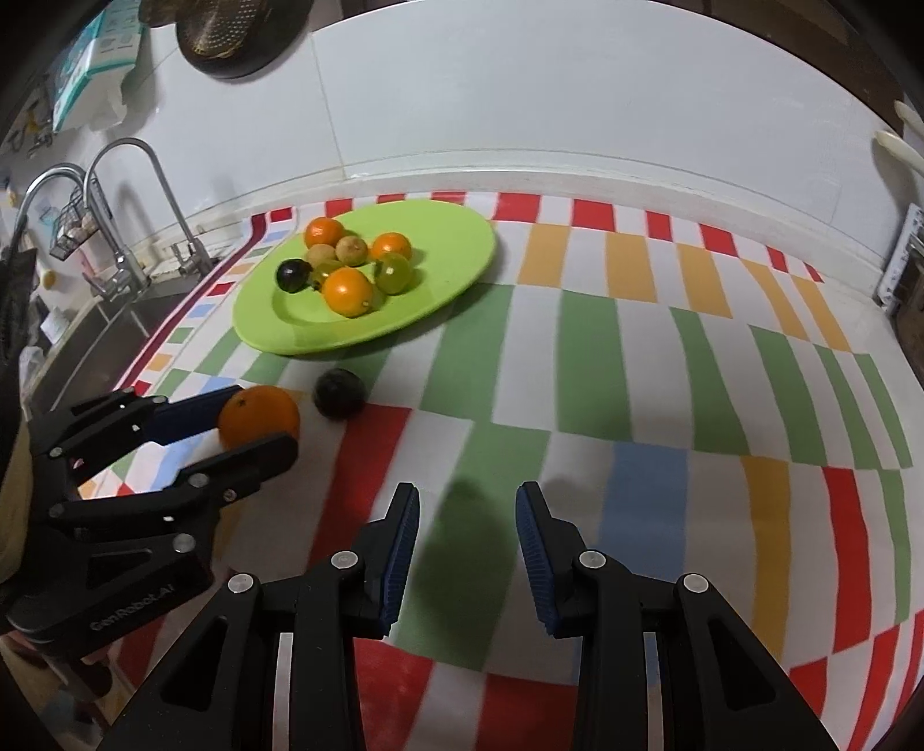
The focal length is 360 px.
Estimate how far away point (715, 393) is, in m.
0.165
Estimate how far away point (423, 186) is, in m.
0.329
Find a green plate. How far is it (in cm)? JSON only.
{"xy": [457, 243], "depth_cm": 26.0}
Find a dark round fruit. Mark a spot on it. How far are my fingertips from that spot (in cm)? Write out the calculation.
Where the fingertips would meet: pixel (470, 495), depth: about 12.9 cm
Dark round fruit: pixel (339, 393), depth: about 16.8 cm
Forward = object depth - fingertip depth = 16.8 - 12.9 = 3.9 cm
Right of the fingertips: about -6.4 cm
Down from the fingertips: about -3.9 cm
Distance = sqrt(forward^2 + right^2 + down^2) = sqrt(3.9^2 + (-6.4)^2 + (-3.9)^2) = 8.4 cm
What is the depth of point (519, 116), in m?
0.259
